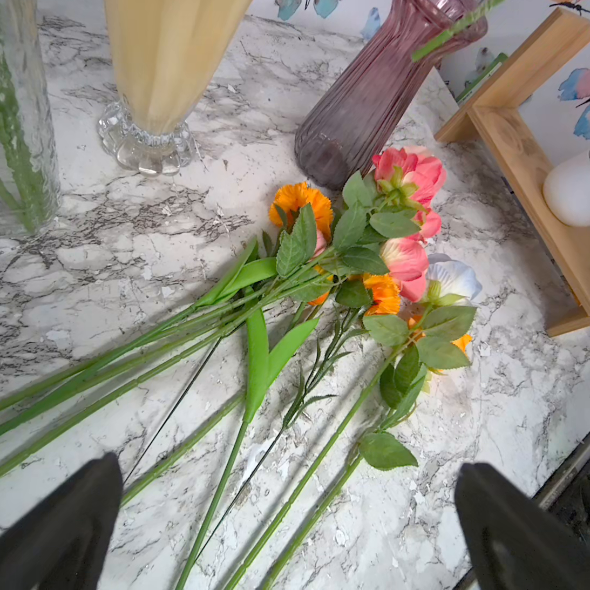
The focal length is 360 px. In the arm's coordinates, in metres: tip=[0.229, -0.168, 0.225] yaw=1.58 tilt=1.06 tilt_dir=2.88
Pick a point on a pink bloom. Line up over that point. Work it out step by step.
Pink bloom: at (402, 253)
Spot straight below the gripper: (158, 492)
Offset right in the image ≈ 0.195 m
Offset up in the image ≈ 0.197 m
Image right, in the arm's axes = (cos(yaw), sin(yaw)) = (cos(1.58), sin(1.58)) = (-0.009, 1.000)
Image up, in the arm's axes = (-sin(yaw), cos(yaw)) = (-1.000, -0.009)
Move = offset right × image right + offset up × image up = 0.195 × (-0.009, 1.000) + 0.197 × (-1.000, -0.009) = (-0.199, 0.193) m
Goal = tip + move = (0.229, -0.168) + (-0.199, 0.193) = (0.030, 0.025) m
Length of the move = √((-0.199)² + 0.193²) = 0.277 m
Lined up before the move (within 0.02 m)? 0.277 ≥ 0.02, so no
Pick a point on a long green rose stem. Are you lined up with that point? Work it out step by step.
Long green rose stem: at (370, 388)
Spot straight below the gripper: (158, 492)
Offset right in the image ≈ 0.188 m
Offset up in the image ≈ 0.084 m
Image right, in the arm's axes = (cos(yaw), sin(yaw)) = (cos(1.58), sin(1.58)) = (-0.009, 1.000)
Image up, in the arm's axes = (-sin(yaw), cos(yaw)) = (-1.000, -0.009)
Move = offset right × image right + offset up × image up = 0.188 × (-0.009, 1.000) + 0.084 × (-1.000, -0.009) = (-0.086, 0.187) m
Goal = tip + move = (0.229, -0.168) + (-0.086, 0.187) = (0.143, 0.019) m
Length of the move = √((-0.086)² + 0.187²) = 0.206 m
Lined up (within 0.02 m)? 0.206 ≥ 0.02, so no
